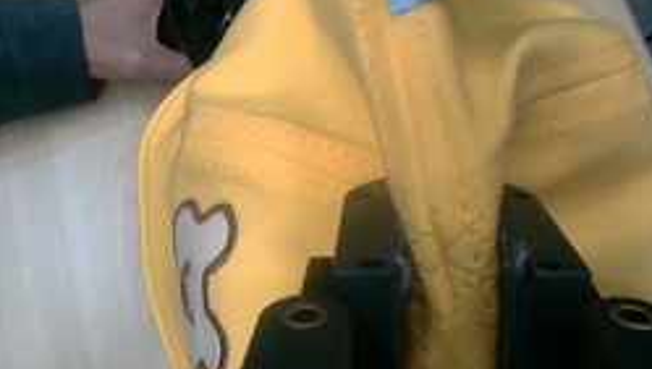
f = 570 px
In this photo, of the point at (627,336) and the point at (333,129), the one closer to the camera is the point at (627,336).
The point at (92,299) has a depth from the camera of 41.5 cm.
Along the camera's viewing axis, the point at (339,289) is 7.7 cm out.
Between the point at (98,310) and the point at (449,210), the nearer to the camera turns out to be the point at (449,210).
